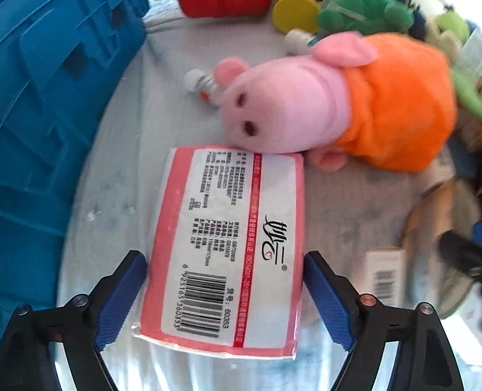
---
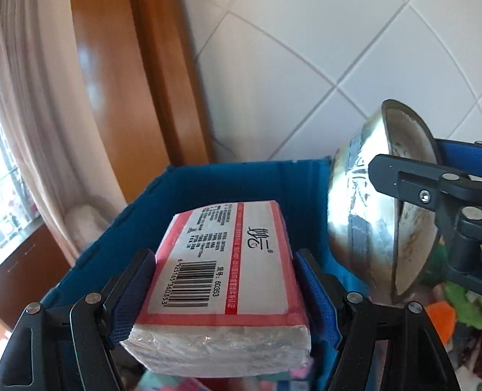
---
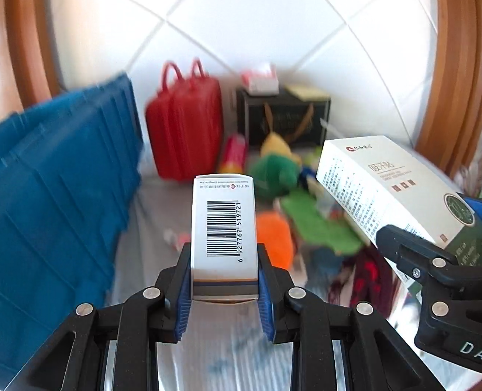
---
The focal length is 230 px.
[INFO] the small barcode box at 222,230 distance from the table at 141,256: 0.368 m
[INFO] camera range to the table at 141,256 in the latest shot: 0.400 m
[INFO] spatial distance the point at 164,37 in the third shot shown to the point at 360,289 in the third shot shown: 0.796 m
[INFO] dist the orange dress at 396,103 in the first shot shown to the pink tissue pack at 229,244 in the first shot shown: 0.125 m
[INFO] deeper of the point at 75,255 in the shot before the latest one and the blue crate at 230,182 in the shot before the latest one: The point at 75,255 in the shot before the latest one
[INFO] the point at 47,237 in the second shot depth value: 0.987 m
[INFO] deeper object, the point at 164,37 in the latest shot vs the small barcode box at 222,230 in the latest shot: The point at 164,37 in the latest shot
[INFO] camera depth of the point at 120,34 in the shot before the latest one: 0.498 m
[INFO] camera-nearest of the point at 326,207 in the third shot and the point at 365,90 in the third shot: The point at 326,207 in the third shot
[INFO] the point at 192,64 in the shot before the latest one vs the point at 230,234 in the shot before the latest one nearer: The point at 230,234 in the shot before the latest one
